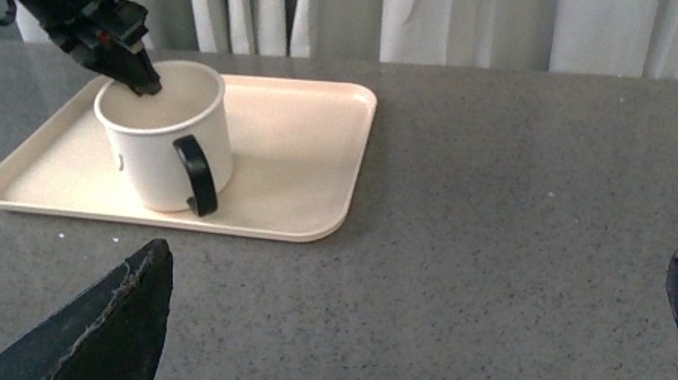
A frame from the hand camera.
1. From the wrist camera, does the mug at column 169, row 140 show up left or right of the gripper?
left
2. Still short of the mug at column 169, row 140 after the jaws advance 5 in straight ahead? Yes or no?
yes
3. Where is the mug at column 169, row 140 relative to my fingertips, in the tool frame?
left 6.1 in, then down 6.1 in, then forward 11.4 in
